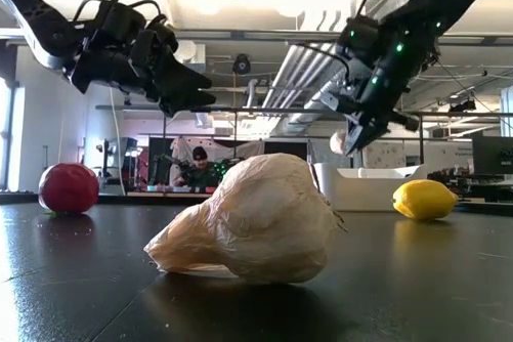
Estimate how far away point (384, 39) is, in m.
0.546
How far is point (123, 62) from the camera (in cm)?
49.3
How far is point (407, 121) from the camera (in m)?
0.576
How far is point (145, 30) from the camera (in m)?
0.427
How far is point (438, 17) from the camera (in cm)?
48.2
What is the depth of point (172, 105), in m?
0.536
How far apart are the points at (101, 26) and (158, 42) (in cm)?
12.7
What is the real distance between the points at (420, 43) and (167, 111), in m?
0.405
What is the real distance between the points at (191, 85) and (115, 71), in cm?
12.2
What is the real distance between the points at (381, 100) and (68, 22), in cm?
49.3
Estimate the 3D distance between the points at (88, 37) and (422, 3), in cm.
49.4
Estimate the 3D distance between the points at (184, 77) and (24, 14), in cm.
23.7
